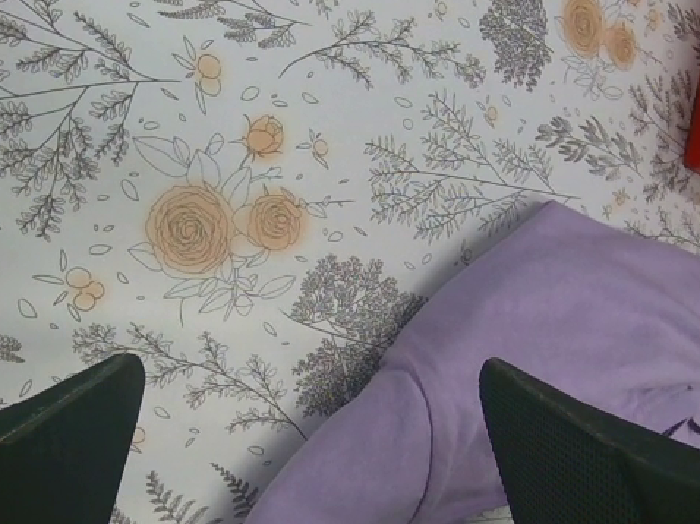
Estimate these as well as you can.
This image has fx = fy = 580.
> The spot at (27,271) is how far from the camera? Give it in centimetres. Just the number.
21.4
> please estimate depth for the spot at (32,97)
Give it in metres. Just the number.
0.215
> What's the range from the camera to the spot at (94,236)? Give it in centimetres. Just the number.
22.8
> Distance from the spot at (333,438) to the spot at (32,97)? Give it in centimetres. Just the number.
18.6
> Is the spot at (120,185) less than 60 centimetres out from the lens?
yes
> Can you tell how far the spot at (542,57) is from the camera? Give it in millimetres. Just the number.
363
